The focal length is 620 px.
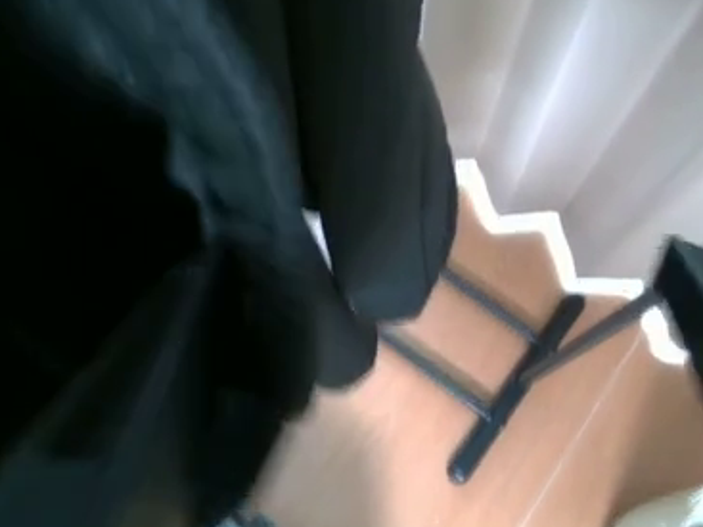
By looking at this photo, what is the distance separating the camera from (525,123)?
899mm

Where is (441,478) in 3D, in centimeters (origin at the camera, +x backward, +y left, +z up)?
(-102.8, -15.3, -36.5)

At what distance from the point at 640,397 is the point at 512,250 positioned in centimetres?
35.7

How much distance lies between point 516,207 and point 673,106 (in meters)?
0.423

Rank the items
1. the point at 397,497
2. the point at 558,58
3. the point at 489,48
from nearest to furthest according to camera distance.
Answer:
the point at 558,58 → the point at 489,48 → the point at 397,497

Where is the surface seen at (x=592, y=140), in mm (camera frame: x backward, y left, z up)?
(-899, -360, 183)

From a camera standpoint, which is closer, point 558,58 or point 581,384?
point 558,58

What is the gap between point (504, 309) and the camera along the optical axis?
43.70 inches

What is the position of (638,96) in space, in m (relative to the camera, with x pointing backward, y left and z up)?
(-0.795, -0.381, 0.222)

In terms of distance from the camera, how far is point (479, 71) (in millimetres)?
915

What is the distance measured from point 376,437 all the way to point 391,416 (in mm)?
44

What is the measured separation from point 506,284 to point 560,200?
0.593 ft

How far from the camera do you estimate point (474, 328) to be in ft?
3.616

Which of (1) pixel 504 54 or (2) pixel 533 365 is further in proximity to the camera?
(2) pixel 533 365

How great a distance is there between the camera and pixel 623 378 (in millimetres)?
1083

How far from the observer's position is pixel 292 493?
1.017m

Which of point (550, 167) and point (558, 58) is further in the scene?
point (550, 167)

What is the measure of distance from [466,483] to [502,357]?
22.8 centimetres

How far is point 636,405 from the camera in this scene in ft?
3.501

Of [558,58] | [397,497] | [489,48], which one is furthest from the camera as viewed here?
[397,497]

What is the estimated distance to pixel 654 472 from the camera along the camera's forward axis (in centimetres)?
103.1

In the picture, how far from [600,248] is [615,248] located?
46 mm

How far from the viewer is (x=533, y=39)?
805 millimetres
